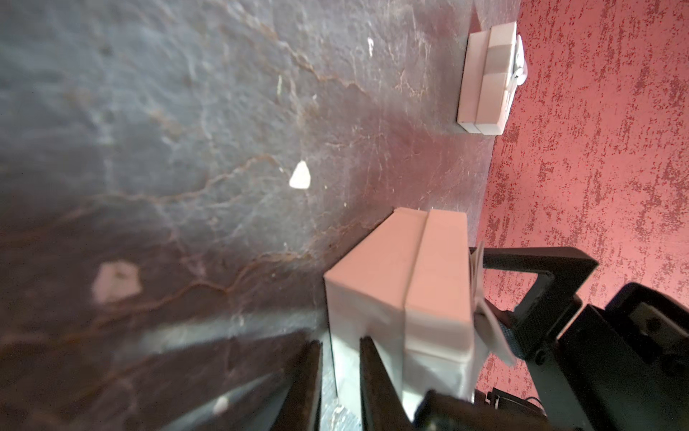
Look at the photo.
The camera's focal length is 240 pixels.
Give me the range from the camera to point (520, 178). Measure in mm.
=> Around 560 millimeters.
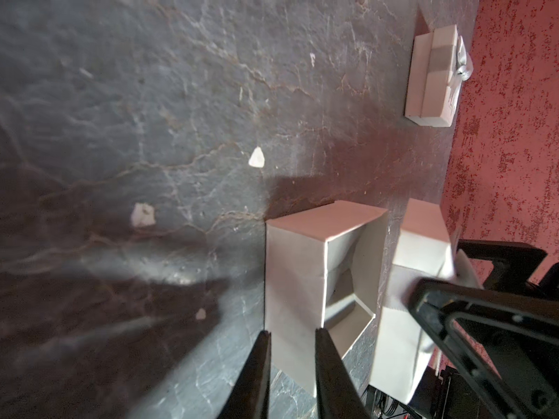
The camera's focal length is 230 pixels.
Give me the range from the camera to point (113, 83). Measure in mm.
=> Around 63 millimeters.
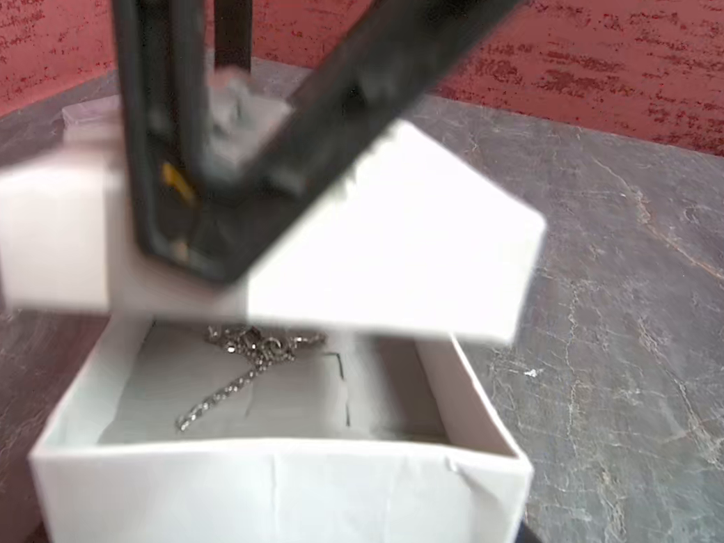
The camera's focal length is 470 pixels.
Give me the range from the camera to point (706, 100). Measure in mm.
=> Around 575 millimeters.
